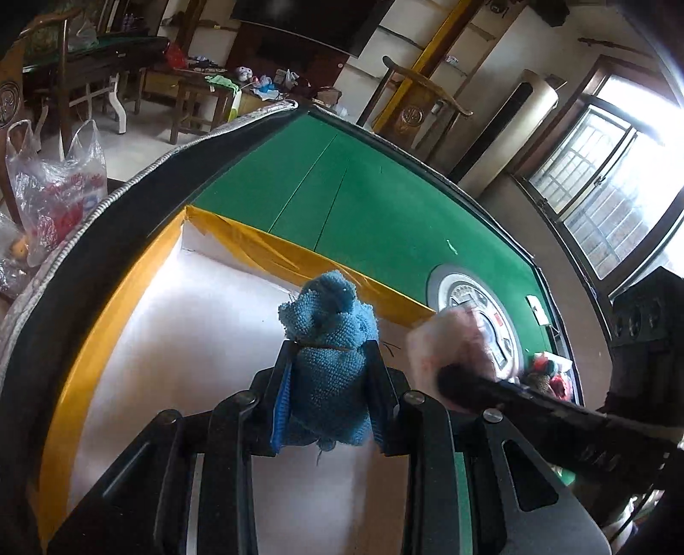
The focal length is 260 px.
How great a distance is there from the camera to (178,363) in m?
0.14

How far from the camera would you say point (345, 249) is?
277mm

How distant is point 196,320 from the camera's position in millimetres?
160

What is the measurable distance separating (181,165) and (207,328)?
7.34 inches

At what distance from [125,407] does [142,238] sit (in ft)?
0.42

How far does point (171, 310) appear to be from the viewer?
0.15m

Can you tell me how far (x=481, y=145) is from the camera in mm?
1590

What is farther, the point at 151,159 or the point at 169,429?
the point at 151,159

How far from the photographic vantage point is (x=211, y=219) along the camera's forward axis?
0.17 m

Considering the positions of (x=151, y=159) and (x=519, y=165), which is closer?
(x=151, y=159)

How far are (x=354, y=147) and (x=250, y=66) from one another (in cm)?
217.9

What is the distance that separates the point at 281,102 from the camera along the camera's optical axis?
0.46 m

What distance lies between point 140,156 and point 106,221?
5.232 ft

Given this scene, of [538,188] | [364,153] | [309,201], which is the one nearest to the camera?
[309,201]

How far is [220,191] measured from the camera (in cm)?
24.2

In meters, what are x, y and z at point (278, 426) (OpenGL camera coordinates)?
(-0.016, -0.047, -0.075)

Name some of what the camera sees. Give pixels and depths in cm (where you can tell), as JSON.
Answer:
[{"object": "yellow-rimmed box", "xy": [256, 249], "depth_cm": 18.6}, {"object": "plastic bag", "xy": [55, 188]}, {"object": "green felt table", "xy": [363, 200], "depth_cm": 35.8}]

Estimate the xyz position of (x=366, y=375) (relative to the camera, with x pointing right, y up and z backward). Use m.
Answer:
(0.016, -0.040, -0.107)
